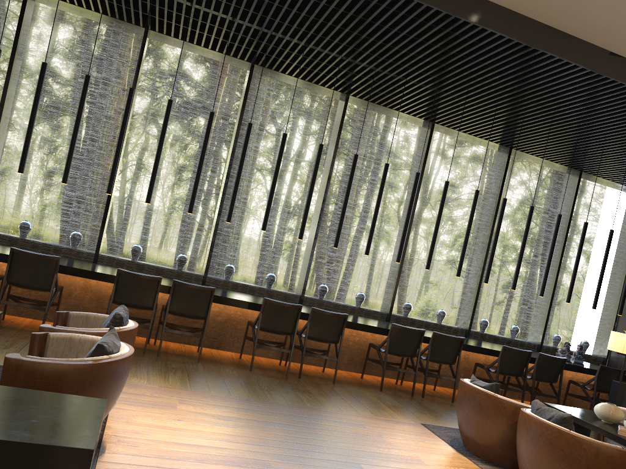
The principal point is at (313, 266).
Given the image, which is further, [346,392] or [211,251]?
[211,251]

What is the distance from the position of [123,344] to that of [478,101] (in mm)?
5876

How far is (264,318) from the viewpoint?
614 cm

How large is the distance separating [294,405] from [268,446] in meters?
1.20

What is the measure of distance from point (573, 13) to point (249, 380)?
4771 mm

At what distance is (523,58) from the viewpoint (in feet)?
18.8

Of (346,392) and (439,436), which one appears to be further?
(346,392)

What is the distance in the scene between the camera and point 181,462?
321cm

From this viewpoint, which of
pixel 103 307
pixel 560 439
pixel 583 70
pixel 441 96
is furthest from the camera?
pixel 441 96

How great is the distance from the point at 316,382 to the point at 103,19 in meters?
5.57

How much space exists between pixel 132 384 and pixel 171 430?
3.34ft

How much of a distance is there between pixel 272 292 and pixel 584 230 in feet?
15.9

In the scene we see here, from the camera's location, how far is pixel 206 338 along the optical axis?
6.70 metres

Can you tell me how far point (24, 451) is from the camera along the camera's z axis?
1837mm

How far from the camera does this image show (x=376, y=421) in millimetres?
5089

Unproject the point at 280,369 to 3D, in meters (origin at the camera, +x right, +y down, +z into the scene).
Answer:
(-0.38, 1.23, 6.46)

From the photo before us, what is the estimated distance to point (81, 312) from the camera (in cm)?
415

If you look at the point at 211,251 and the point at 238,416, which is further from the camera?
the point at 211,251

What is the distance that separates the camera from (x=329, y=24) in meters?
5.97

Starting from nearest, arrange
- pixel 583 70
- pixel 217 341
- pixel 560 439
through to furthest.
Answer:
1. pixel 560 439
2. pixel 583 70
3. pixel 217 341

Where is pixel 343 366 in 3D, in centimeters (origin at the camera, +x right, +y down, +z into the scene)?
(41, 134, 724)

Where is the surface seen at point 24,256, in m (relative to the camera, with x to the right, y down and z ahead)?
(-2.85, -0.10, 5.35)

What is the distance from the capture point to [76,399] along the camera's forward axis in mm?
2362
